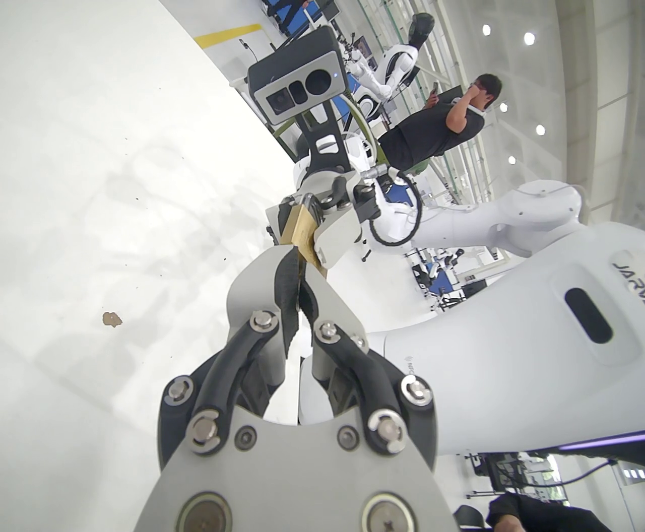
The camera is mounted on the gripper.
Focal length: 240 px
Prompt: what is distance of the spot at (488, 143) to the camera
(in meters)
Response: Roughly 4.765 meters.

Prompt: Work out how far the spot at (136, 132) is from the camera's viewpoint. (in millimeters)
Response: Roughly 272 millimeters.

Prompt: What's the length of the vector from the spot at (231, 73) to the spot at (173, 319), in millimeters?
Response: Roughly 2703 millimeters.

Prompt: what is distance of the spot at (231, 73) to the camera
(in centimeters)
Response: Roughly 212.9 centimeters.

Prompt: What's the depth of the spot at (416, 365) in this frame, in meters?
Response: Roughly 0.375 meters.

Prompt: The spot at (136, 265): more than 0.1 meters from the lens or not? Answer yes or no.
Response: Yes.

